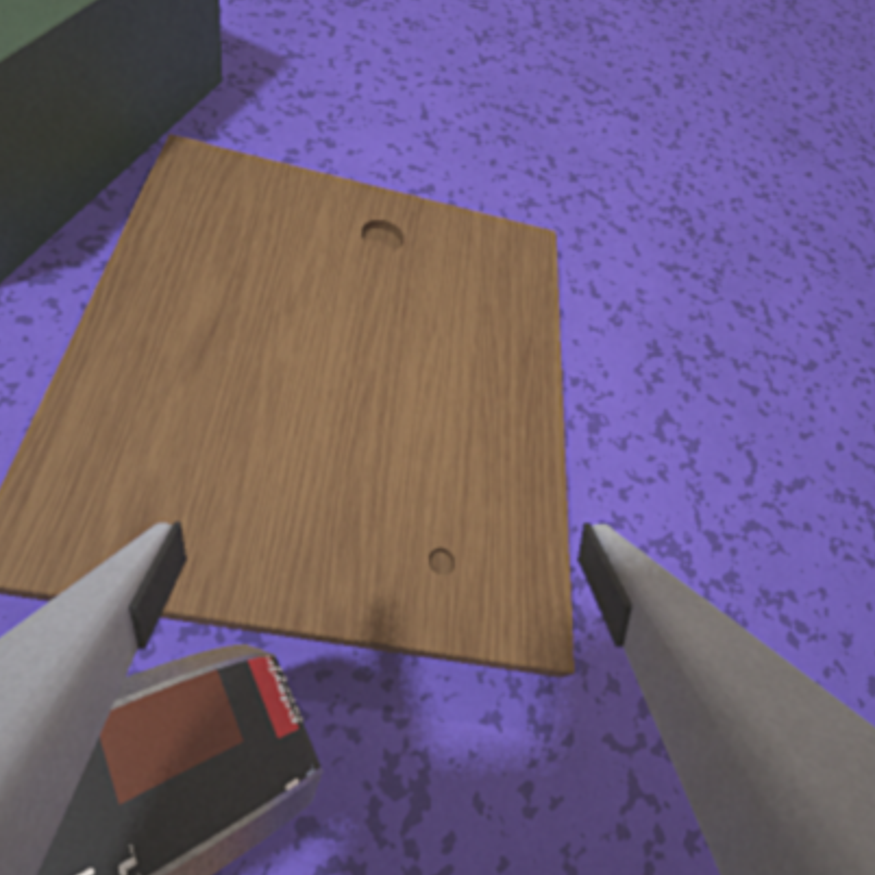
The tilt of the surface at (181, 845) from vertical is 71 degrees.
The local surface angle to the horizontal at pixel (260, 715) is 52 degrees.
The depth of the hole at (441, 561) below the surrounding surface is 0.4 centimetres.
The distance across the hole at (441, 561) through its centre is 0.9 centimetres.
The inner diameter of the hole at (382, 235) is 2.0 centimetres.
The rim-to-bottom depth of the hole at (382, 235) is 0.5 centimetres.
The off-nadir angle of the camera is 32 degrees.
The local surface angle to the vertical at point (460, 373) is 90 degrees.
